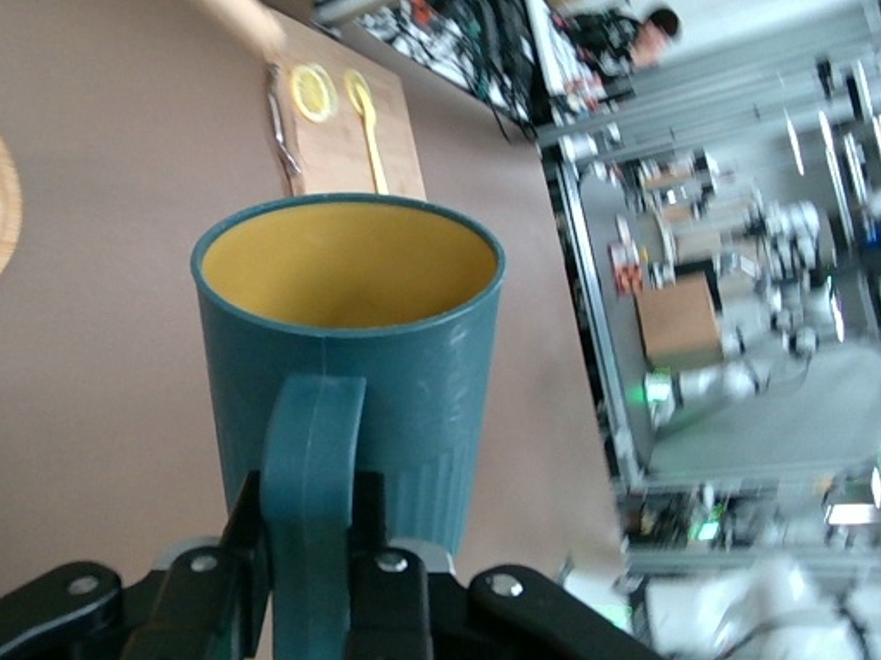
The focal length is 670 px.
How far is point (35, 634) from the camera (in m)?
0.097
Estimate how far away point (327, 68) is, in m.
0.752
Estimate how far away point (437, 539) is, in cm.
17.3
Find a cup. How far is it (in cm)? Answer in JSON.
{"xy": [351, 304], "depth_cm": 20.8}
